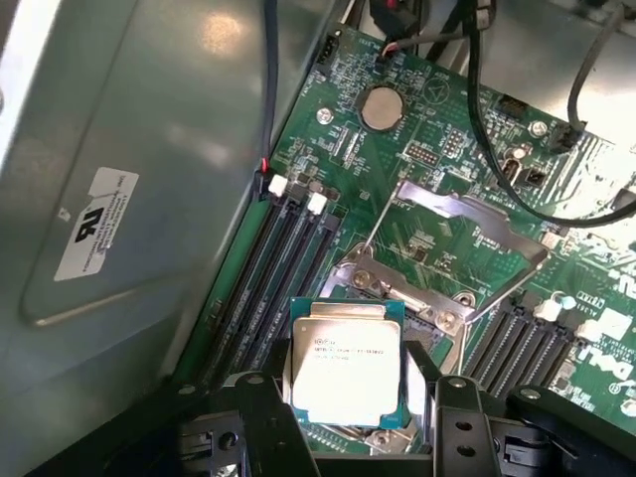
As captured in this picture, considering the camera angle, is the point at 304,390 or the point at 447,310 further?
the point at 447,310

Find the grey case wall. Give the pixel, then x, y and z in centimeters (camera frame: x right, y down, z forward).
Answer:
(129,199), at (-5.1, -1.2, 10.6)

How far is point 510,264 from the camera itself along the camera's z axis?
190mm

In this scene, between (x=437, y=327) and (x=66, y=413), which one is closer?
(x=66, y=413)

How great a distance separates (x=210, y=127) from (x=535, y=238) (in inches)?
6.12

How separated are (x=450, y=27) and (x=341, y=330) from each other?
0.166 metres

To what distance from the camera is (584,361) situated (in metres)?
0.189

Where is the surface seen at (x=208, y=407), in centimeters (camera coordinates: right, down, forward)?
(-2.8, 4.2, 10.0)

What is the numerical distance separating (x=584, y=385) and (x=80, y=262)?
22.1cm

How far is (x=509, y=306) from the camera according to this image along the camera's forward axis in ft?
0.595

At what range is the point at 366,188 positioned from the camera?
19.6cm

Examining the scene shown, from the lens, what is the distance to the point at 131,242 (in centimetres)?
11.8

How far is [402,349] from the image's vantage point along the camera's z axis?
15.0cm

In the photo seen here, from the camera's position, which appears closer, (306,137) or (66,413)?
(66,413)

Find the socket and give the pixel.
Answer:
(438, 310)

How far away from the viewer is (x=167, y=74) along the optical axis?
0.097 meters

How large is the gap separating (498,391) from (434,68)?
0.162 m

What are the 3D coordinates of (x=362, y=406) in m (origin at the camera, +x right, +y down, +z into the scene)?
(0.016, 0.059, 0.139)

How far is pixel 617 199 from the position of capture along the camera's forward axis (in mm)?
181

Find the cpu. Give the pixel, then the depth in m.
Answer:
(346, 363), 0.140 m
